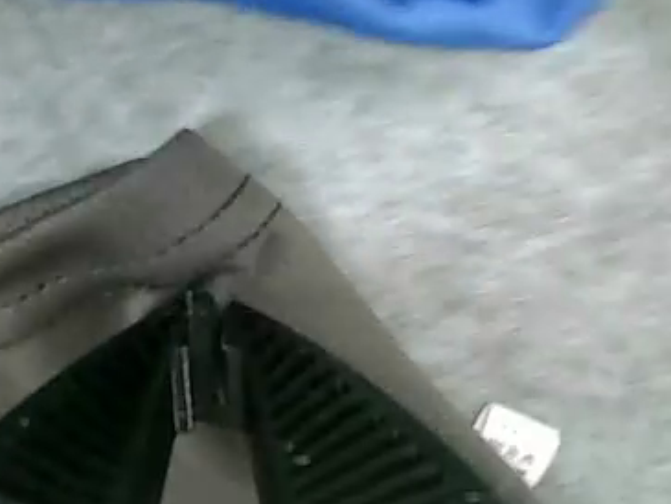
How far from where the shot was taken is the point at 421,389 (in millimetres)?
147

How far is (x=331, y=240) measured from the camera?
0.14 meters

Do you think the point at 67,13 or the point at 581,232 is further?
the point at 581,232

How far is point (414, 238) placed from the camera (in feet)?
0.45

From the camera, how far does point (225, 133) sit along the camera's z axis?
0.12 meters

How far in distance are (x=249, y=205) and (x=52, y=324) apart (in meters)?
0.04

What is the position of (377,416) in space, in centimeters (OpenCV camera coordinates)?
(0.5, 1.9, 10.3)

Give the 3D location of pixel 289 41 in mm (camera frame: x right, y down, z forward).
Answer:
(-7, -31, 119)

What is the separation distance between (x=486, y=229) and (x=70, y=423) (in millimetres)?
72

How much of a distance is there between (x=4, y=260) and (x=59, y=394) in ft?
0.10

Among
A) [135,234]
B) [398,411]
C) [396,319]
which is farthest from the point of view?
[396,319]

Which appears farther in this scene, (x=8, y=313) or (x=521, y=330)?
(x=521, y=330)

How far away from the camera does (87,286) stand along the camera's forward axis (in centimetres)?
12.6

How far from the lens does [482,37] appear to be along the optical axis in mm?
94

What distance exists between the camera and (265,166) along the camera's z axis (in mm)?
128

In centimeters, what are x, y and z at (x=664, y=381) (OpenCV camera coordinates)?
(5.7, 2.2, 15.6)

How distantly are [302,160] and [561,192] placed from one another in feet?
0.14

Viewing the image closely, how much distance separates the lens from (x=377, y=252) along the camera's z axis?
137 millimetres

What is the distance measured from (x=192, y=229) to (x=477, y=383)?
0.06 metres

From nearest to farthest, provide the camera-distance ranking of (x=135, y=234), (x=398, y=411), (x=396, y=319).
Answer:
(x=398, y=411)
(x=135, y=234)
(x=396, y=319)

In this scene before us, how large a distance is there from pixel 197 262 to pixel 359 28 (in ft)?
0.16

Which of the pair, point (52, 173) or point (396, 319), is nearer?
point (52, 173)

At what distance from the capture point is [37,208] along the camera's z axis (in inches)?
4.81
